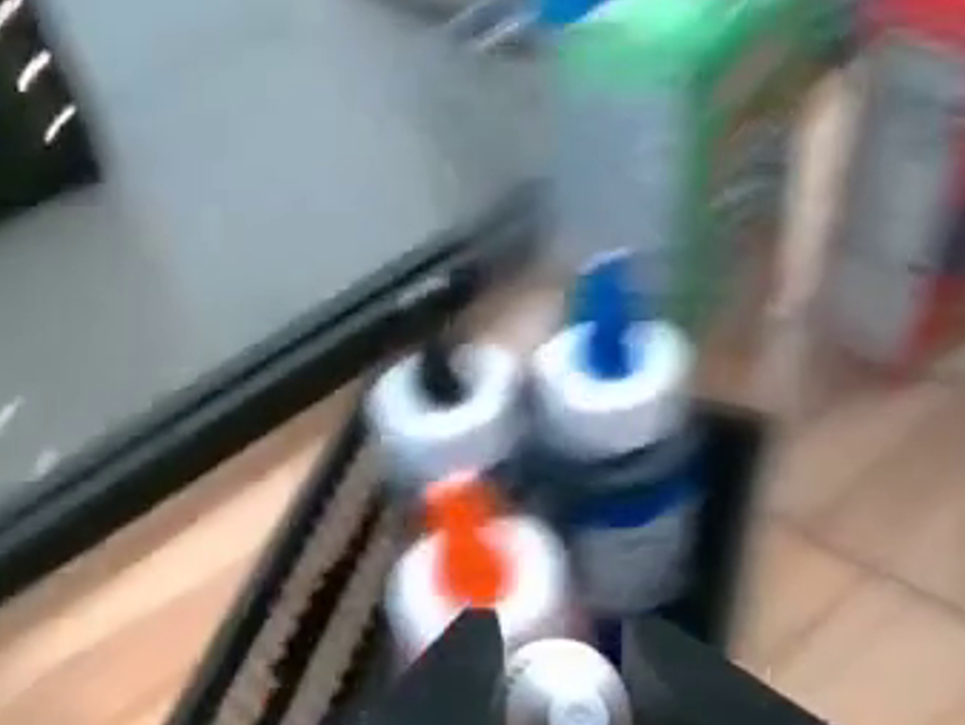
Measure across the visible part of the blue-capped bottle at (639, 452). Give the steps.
Physical span ≈ 3.5 cm
Opposite edges: (539, 461), (696, 448)
Span in pixels = √((696 - 539)² + (461 - 448)²) = 158 px
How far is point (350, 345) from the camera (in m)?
0.329
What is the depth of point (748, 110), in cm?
23.8
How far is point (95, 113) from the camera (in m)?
2.345
